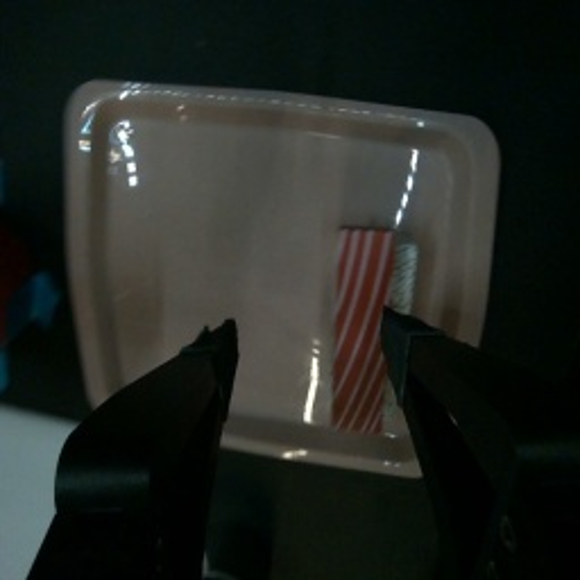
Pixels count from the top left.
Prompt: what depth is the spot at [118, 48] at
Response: About 207 mm.

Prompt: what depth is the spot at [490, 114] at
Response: About 191 mm.

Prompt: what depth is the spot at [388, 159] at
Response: About 199 mm.

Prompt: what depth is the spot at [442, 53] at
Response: About 187 mm.

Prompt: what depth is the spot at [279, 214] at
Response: About 214 mm.

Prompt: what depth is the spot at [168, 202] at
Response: About 221 mm.

